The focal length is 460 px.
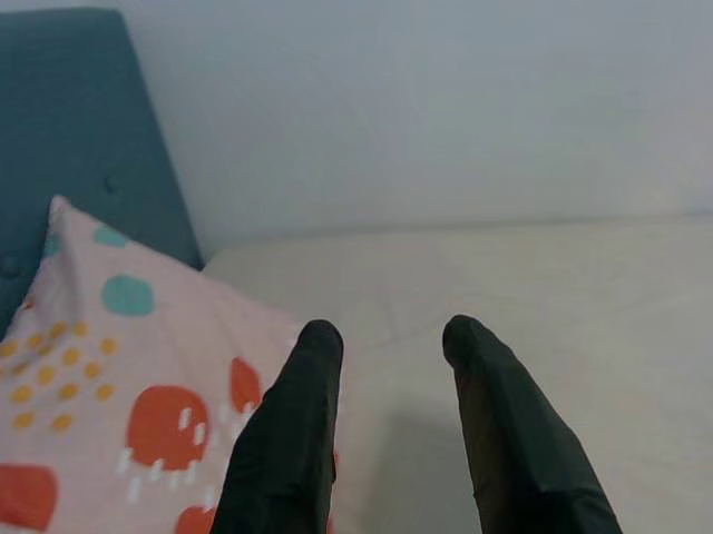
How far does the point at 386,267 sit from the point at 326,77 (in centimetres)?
34.2

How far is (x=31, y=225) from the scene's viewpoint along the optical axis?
1.574ft

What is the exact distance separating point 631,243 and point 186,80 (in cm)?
84.0

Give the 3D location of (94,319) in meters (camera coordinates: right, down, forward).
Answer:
(-0.239, 0.047, 0.408)

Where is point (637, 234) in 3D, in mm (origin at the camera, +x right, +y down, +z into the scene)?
(526, -63, 855)

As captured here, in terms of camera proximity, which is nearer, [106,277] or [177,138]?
[106,277]

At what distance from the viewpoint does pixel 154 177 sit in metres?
0.769

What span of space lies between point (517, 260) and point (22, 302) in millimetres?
716

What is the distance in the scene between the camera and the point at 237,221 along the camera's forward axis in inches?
35.15

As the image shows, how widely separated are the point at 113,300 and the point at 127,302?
12 millimetres

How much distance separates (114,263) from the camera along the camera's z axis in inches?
18.47

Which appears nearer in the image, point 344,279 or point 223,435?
point 223,435

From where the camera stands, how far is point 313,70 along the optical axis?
0.764 m

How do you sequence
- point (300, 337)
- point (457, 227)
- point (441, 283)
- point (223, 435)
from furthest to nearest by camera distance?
1. point (457, 227)
2. point (441, 283)
3. point (223, 435)
4. point (300, 337)

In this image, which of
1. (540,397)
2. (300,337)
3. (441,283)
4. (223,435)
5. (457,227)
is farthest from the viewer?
(457,227)

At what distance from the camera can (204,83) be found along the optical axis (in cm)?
77.0

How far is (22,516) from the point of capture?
0.276m

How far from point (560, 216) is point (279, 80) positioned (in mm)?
596

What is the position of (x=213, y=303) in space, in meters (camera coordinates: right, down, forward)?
(-0.161, 0.039, 0.501)

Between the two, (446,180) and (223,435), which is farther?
(446,180)

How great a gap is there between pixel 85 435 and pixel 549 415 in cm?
36.3

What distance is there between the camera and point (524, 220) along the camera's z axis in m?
0.910

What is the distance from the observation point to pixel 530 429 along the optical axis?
0.220 feet
